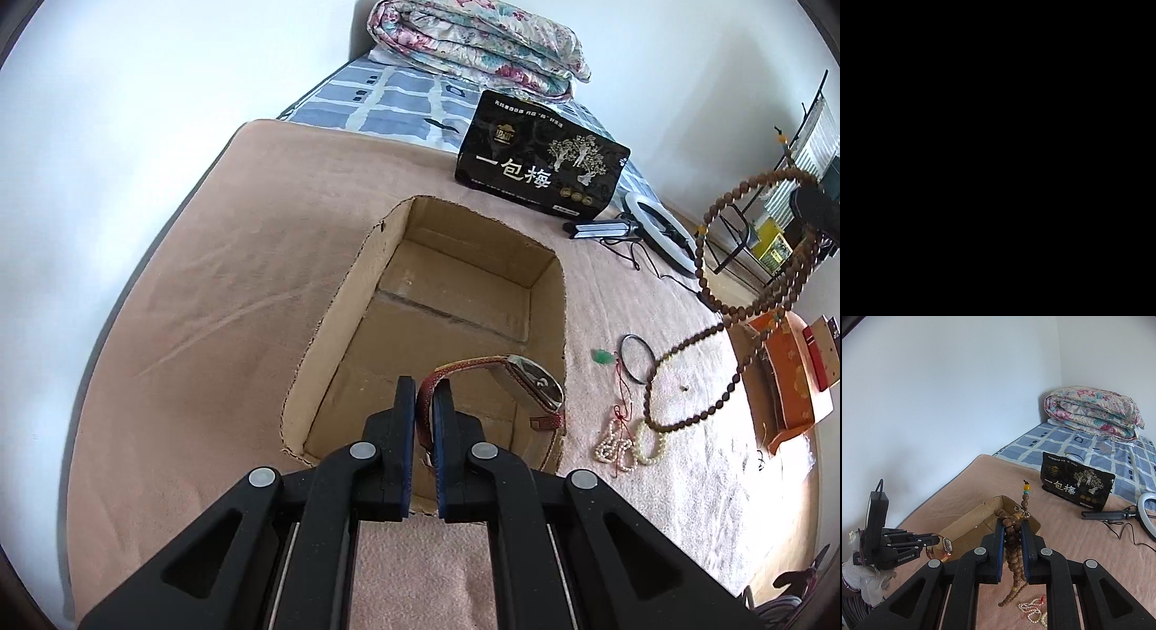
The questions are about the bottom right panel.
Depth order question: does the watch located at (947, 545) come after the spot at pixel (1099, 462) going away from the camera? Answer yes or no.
no
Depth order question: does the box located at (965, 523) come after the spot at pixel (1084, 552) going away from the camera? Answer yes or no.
yes
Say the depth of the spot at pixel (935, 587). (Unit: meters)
0.048 meters
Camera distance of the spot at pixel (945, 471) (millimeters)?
606 millimeters
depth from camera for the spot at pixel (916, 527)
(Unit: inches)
17.6 inches
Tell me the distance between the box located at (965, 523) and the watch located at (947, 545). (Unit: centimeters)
13.8 centimeters
